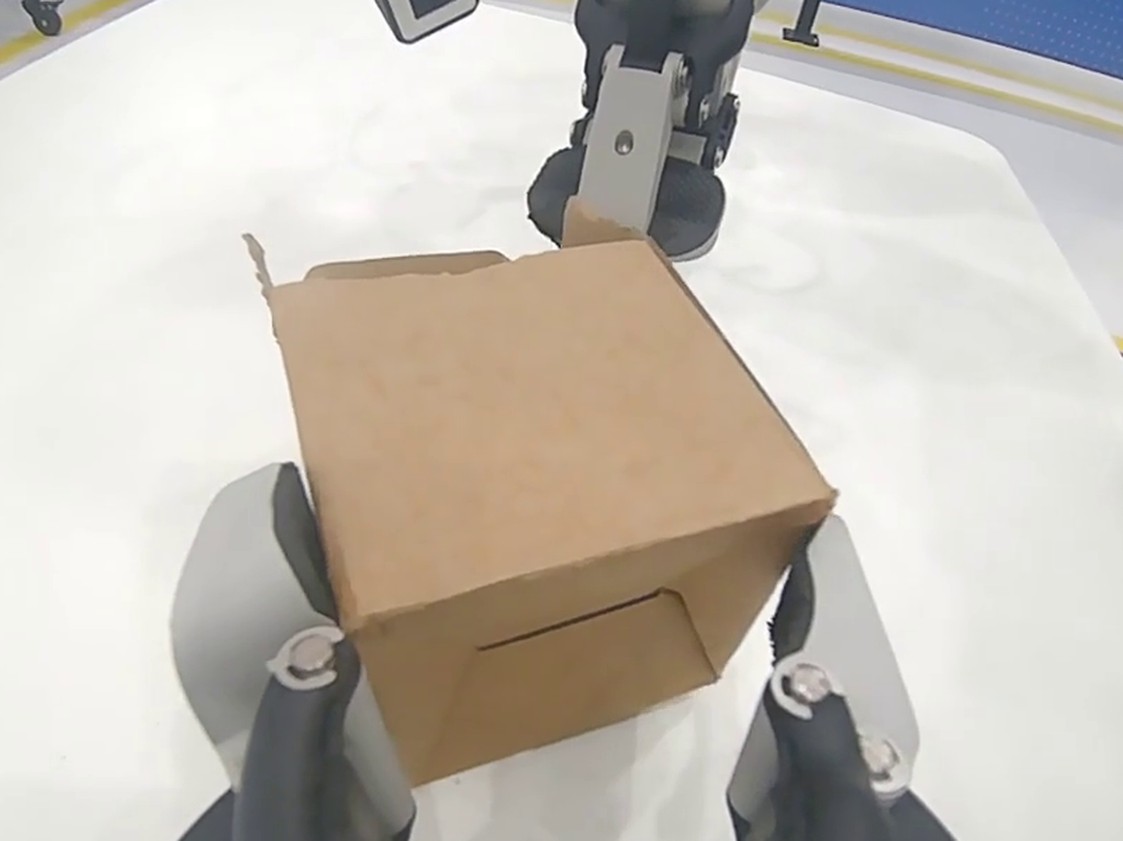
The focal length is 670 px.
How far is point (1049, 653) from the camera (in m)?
0.20
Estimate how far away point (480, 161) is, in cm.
33.8
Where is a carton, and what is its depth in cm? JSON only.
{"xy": [539, 438], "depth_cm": 11.3}
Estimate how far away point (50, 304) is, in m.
0.23
